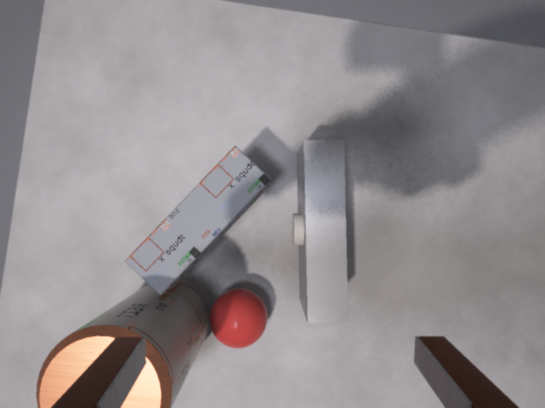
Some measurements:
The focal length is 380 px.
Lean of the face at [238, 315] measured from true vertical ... 70 deg
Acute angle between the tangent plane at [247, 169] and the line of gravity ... 90 deg
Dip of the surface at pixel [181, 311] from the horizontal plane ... 90 deg
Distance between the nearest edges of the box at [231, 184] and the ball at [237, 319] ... 3.0 cm
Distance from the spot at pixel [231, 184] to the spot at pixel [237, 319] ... 9.6 cm
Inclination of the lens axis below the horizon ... 89 deg
